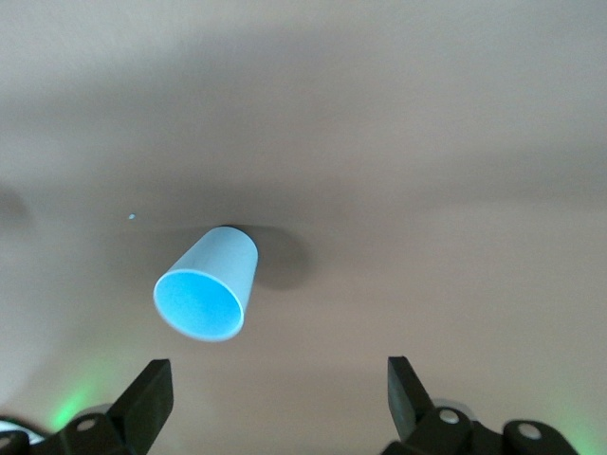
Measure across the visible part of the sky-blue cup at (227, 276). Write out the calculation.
Actual size ≈ 9.9 cm
Edges: (174, 328), (256, 248)
Apparent size = √((256 − 174)² + (328 − 248)²) = 115 px
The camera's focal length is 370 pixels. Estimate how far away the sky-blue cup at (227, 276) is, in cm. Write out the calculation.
Distance = focal length × actual size / apparent size = 370 × 9.9 / 115 = 31.9 cm
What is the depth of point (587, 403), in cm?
40.1
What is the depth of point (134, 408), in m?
0.116
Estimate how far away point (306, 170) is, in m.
0.309
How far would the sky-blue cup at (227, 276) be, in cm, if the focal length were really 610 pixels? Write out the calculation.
Distance = focal length × actual size / apparent size = 610 × 9.9 / 115 = 52.5 cm
